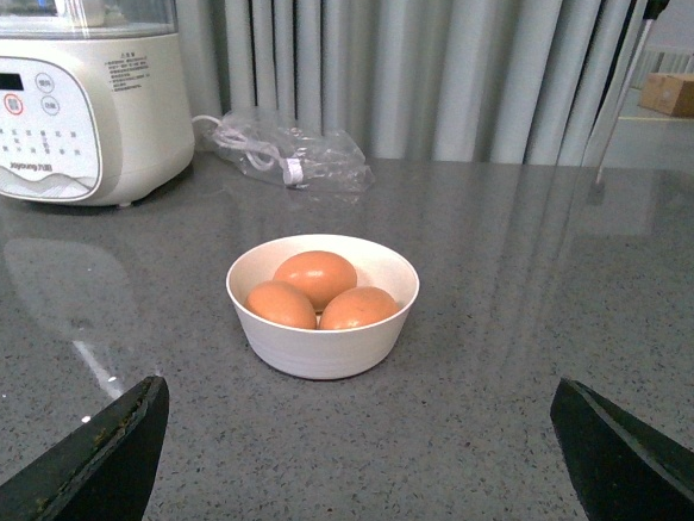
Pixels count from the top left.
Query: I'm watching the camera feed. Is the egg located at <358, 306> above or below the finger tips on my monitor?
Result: Above.
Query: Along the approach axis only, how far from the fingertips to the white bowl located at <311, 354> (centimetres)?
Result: 13.1cm.
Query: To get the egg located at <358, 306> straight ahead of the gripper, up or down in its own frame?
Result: Down.
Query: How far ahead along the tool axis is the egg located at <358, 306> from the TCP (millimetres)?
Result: 153mm.
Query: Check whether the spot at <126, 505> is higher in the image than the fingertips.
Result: No.
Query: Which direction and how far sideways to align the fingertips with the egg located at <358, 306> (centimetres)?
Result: Right: 1.7cm.
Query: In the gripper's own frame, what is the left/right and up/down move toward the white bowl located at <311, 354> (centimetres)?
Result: Left: 1.0cm, down: 9.3cm.
